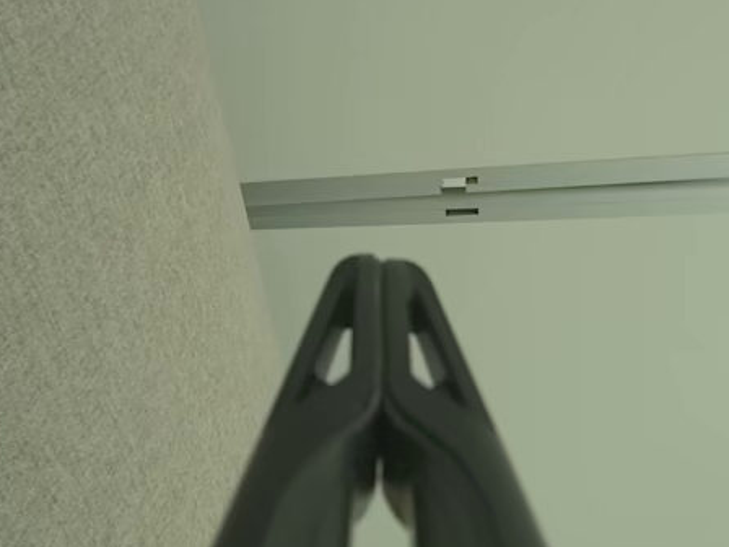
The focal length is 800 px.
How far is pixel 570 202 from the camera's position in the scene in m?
0.83

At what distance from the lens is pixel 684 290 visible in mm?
889

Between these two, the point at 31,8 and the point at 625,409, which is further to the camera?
the point at 625,409

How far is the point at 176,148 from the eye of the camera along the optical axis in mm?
347

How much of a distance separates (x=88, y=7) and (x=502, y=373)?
0.79 m

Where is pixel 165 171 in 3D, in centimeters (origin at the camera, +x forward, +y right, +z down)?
(32.8, -8.2, -4.2)

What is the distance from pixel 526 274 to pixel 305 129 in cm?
29.5

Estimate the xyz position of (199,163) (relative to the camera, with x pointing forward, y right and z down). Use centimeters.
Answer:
(37.4, -7.7, -5.1)

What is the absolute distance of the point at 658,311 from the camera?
0.91 m

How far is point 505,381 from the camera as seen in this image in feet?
3.23

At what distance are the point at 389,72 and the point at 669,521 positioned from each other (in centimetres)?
74.9

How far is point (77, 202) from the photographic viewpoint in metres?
0.25

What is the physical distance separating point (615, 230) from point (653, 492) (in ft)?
1.39

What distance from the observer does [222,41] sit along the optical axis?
759 millimetres

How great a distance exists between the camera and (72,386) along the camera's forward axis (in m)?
0.25

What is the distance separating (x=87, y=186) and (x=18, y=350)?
64mm

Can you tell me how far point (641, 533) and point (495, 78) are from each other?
0.71 m

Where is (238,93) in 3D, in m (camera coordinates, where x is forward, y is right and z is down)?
(0.794, -0.125, -0.179)

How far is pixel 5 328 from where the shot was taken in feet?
0.70

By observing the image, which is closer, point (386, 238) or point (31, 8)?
point (31, 8)
